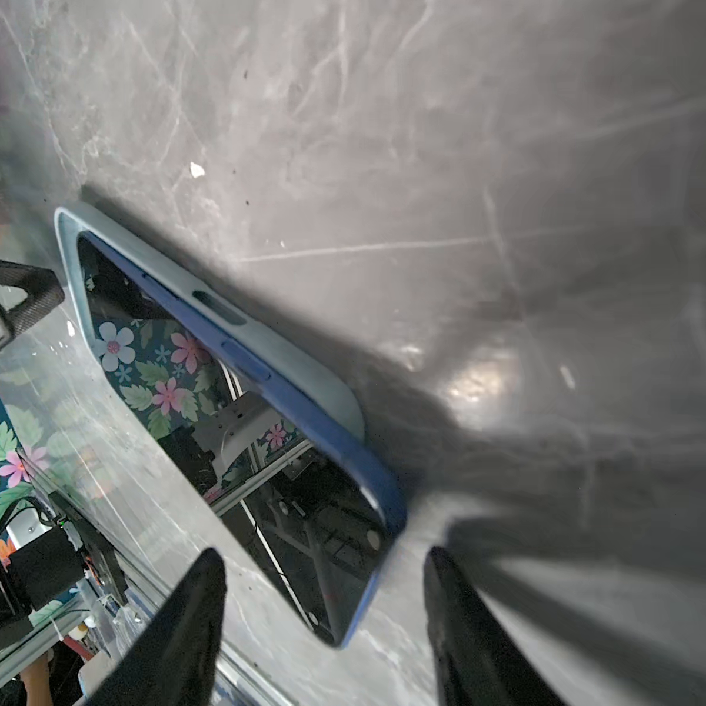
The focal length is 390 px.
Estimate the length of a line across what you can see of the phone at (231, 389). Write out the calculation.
True size ≈ 15.9 cm
Endpoints: (79, 203), (379, 570)
Size in the image = sqrt((379 - 79)^2 + (570 - 203)^2) = 474 px
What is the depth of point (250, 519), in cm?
12.7
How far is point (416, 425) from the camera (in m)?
0.09
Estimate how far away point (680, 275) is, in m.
0.05
